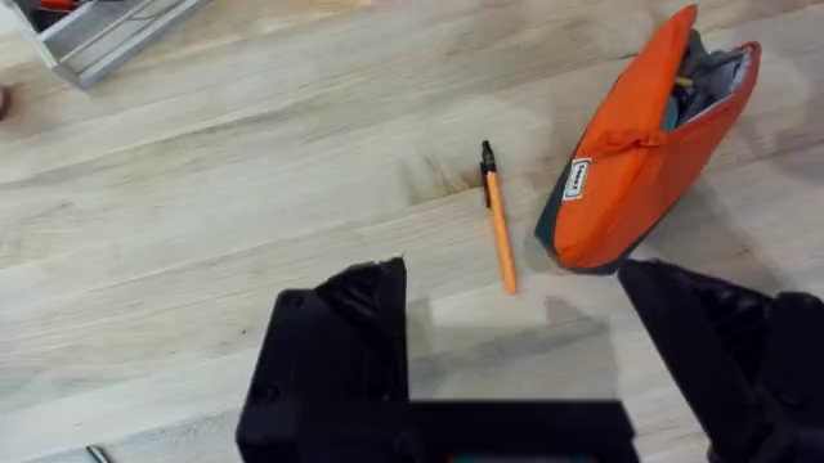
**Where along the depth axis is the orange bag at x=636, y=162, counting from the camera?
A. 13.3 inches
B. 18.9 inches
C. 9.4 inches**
A

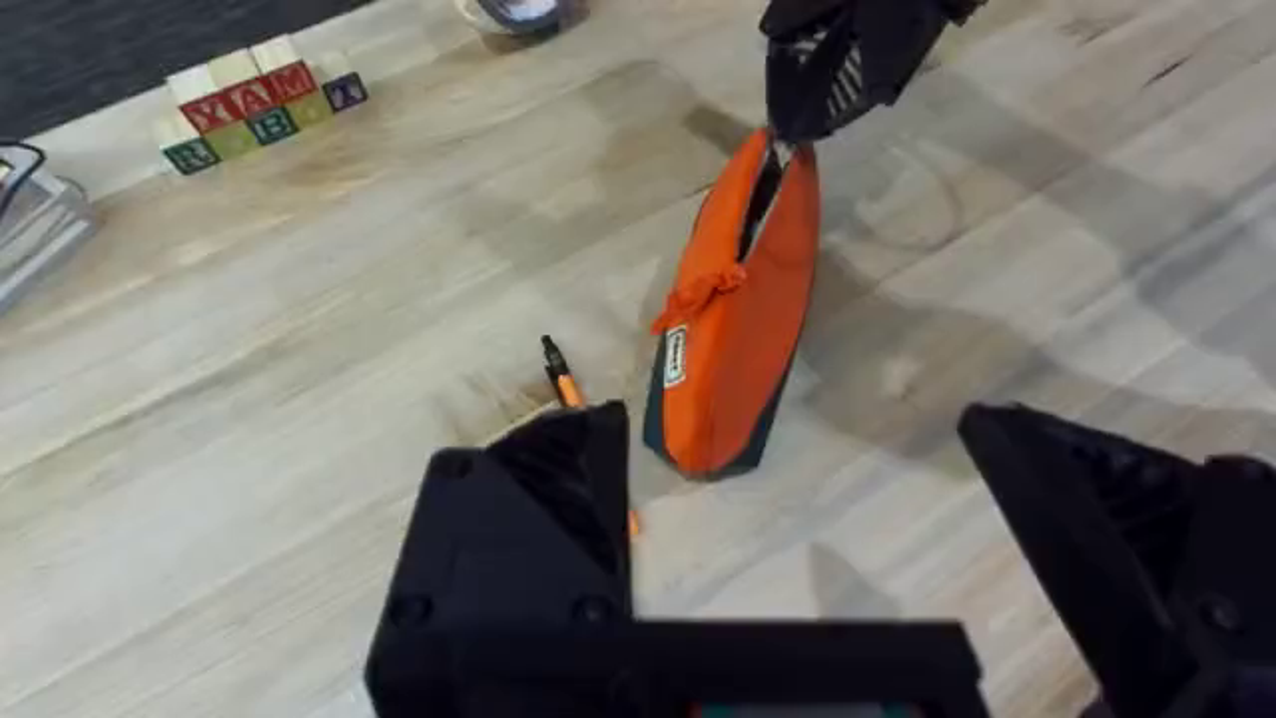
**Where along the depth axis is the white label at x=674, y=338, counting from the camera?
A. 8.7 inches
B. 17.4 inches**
B

